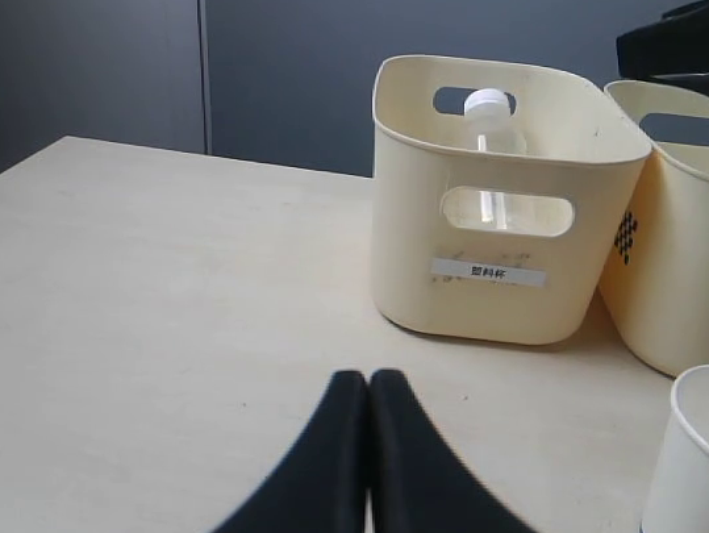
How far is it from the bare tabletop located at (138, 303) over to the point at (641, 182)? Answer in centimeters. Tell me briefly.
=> That's roughly 37.7 centimetres.
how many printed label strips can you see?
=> There is one printed label strip.
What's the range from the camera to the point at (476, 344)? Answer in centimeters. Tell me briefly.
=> 48.4 centimetres.
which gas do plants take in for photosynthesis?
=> Carbon dioxide
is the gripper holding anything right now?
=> No, the gripper isn't holding or touching anything.
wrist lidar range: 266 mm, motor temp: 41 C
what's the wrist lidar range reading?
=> 266 mm
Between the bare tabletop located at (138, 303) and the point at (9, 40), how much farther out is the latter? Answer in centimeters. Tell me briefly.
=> Roughly 53.4 centimetres.
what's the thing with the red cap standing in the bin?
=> Its cap is white, not red.
